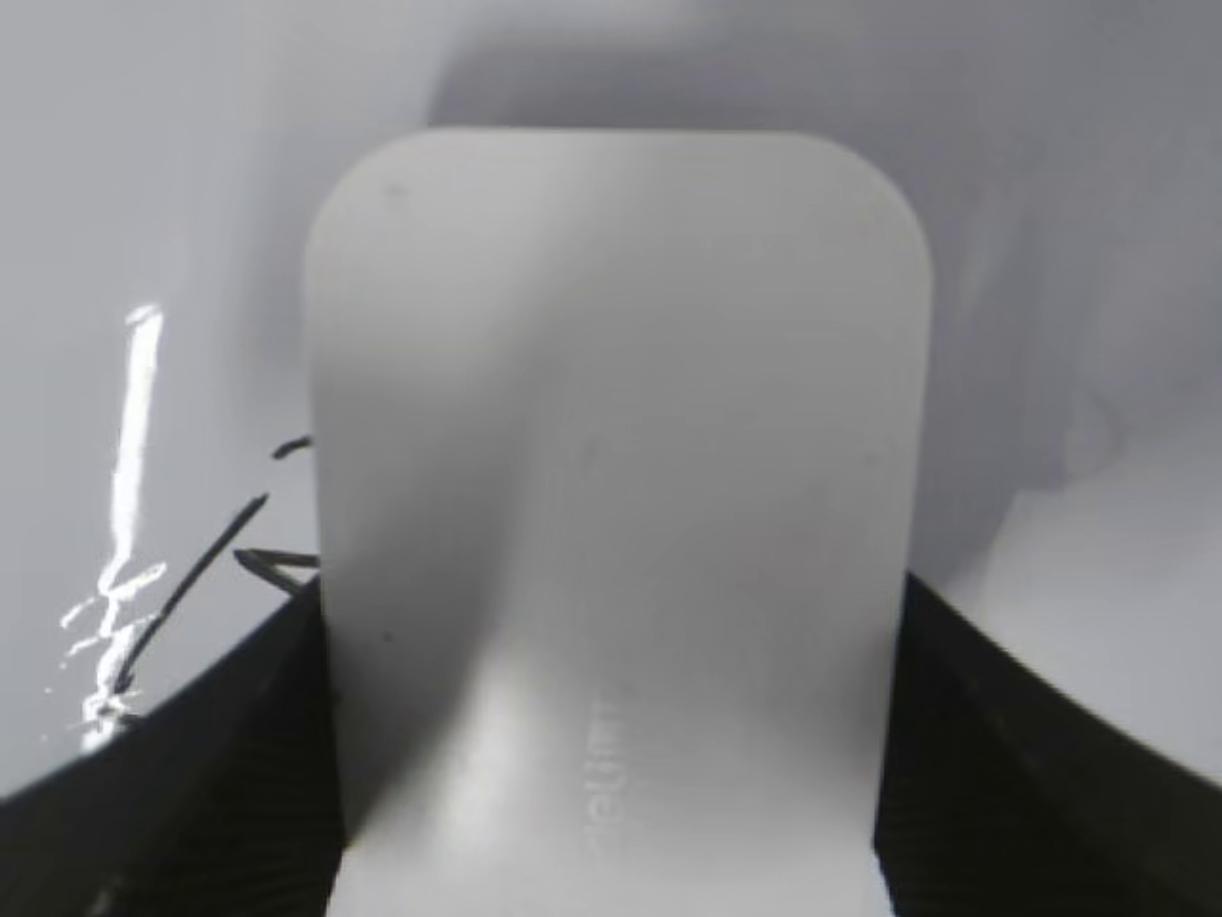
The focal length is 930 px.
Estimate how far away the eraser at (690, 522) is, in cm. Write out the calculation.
Real size ≈ 6.1 cm
Endpoints: (319, 522), (909, 522)
Size in pixels = 909 - 319 = 590 px
Distance from the camera = focal length · real size / size in pixels = 930 · 6.1 / 590 = 9.6 cm
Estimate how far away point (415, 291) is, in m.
0.092
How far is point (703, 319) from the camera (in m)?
0.092
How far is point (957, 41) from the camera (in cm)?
10.5
